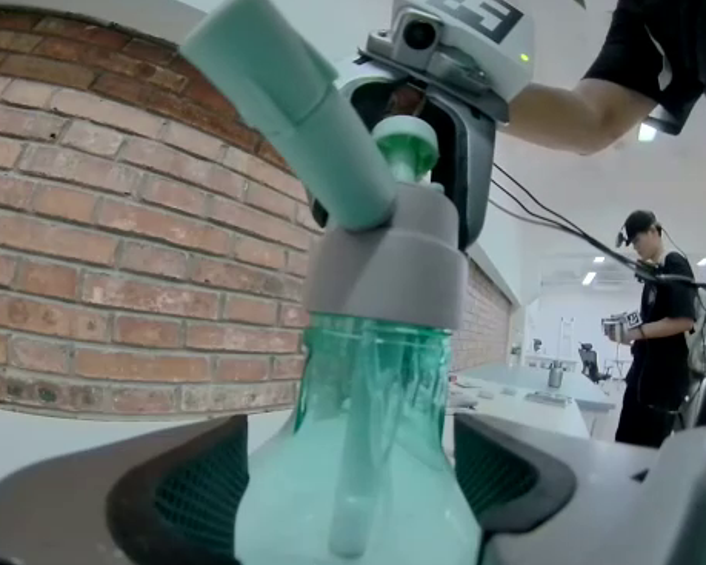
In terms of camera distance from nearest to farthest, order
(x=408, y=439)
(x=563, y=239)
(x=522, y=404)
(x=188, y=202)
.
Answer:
(x=408, y=439) → (x=188, y=202) → (x=522, y=404) → (x=563, y=239)

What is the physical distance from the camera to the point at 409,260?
0.09 metres

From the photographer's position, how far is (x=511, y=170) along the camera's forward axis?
205.3cm

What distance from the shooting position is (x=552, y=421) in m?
0.45

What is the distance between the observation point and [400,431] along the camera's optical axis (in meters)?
0.06

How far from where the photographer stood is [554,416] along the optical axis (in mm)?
478

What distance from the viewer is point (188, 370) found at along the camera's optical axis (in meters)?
0.34

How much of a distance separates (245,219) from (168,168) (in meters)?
0.17

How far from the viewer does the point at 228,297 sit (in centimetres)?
40.4

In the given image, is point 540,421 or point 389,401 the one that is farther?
point 540,421

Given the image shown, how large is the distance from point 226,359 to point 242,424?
38.8 cm

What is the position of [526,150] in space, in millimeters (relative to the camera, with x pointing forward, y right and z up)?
(1848, 1707, 1354)

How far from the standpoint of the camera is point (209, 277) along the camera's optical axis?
382 millimetres

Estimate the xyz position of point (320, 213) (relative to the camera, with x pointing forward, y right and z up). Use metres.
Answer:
(0.099, -0.014, 0.030)

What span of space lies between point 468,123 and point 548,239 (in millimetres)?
3241

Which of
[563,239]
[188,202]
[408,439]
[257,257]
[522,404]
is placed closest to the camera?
[408,439]

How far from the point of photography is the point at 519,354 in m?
1.63

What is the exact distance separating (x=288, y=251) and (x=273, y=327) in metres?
0.17

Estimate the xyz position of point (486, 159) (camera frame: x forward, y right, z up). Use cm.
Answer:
(11.3, 7.4, 7.0)

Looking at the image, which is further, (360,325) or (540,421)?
(540,421)

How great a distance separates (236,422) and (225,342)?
0.39 m

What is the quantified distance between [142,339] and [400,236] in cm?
42.7

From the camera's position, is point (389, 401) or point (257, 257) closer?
point (389, 401)
